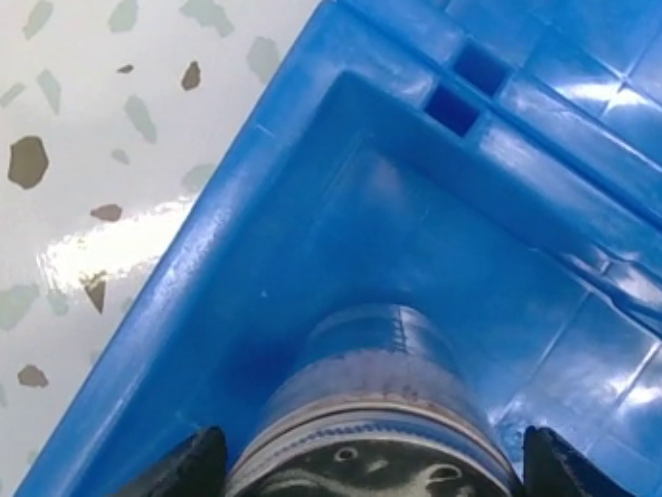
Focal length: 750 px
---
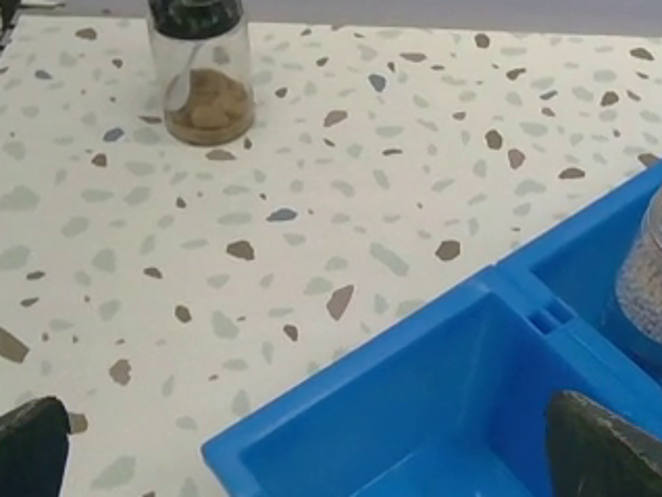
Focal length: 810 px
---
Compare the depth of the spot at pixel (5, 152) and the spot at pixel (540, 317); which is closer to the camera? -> The spot at pixel (540, 317)
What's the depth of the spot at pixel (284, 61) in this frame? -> 64.1cm
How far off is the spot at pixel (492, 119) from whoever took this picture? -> 59.7cm
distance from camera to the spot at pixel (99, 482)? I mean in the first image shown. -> 19.0cm
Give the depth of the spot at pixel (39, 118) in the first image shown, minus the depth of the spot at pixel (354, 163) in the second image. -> -27.9cm
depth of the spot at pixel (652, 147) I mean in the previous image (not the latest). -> 26.7cm
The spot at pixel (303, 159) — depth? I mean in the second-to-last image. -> 18.0cm
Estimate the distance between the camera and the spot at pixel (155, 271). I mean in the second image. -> 50.2cm
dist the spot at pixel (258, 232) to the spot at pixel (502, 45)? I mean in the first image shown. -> 13.5cm
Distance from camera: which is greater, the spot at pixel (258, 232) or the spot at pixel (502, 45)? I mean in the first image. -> The spot at pixel (502, 45)
